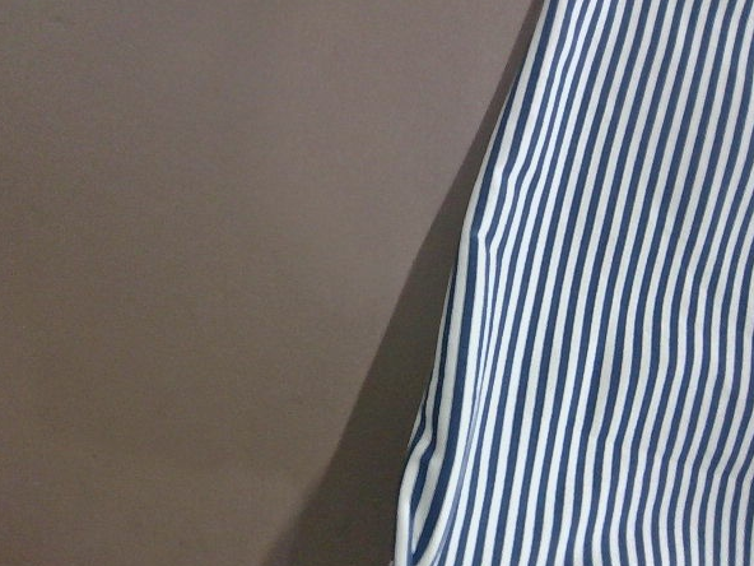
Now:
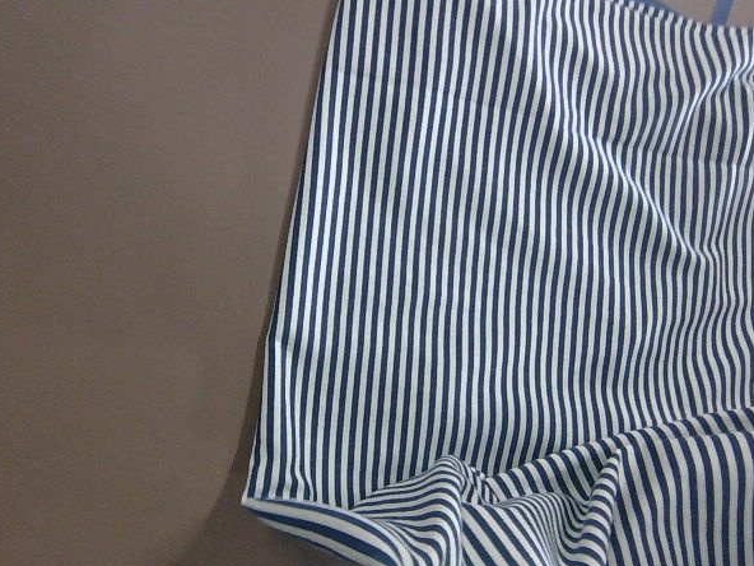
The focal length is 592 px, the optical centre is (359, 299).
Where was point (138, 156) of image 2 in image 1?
[83, 117]
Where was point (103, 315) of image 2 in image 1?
[26, 329]
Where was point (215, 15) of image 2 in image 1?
out of view
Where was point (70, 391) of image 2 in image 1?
out of view
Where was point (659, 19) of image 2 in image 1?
out of view
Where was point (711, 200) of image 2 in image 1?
out of view
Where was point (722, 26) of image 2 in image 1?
out of view
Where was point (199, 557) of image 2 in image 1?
out of view
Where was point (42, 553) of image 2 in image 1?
out of view
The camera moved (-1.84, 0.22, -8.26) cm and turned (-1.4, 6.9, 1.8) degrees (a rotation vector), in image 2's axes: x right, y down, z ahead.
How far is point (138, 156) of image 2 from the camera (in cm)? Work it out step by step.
In image 1: (83, 117)
Lens distortion: small
Corrected for the turn = (83, 117) rotated by (1.4, -6.9, -1.8) degrees = (-19, 99)
Disparity in x = -19 - 138 = -157 px
Pixels from centre = -19 - 359 = -378 px
Depth = (focal length × move right - pixels from centre × move ahead) / disparity = (592 × (-1.84) - (-378) × (-8.26)) / (-157) = (-1089.28 - 3122.28) / (-157) = -4211.56 / (-157) = 26.8 cm
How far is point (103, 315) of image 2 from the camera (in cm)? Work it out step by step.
In image 1: (26, 329)
Lens distortion: small
Corrected for the turn = (26, 329) rotated by (1.4, -6.9, -1.8) degrees = (-74, 329)
Disparity in x = -74 - 103 = -177 px
Pixels from centre = -74 - 359 = -433 px
Depth = (focal length × move right - pixels from centre × move ahead) / disparity = (592 × (-1.84) - (-433) × (-8.26)) / (-177) = (-1089.28 - 3576.58) / (-177) = -4665.86 / (-177) = 26.4 cm
